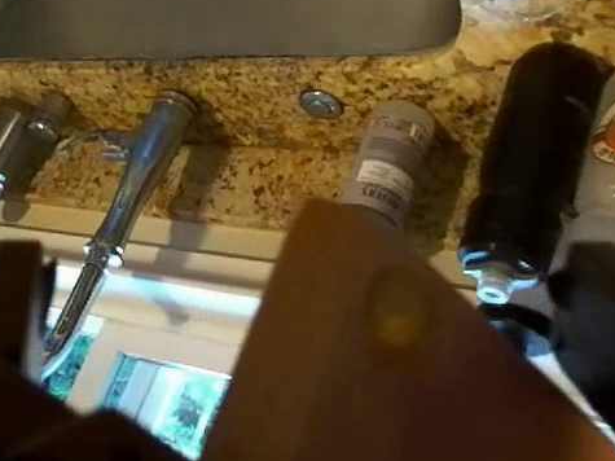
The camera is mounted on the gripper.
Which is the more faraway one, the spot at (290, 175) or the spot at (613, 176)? The spot at (290, 175).
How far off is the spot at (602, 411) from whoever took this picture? 15.8 centimeters.
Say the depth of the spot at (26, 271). 13.8 centimeters.
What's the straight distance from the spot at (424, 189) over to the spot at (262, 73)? 20.4 centimeters.
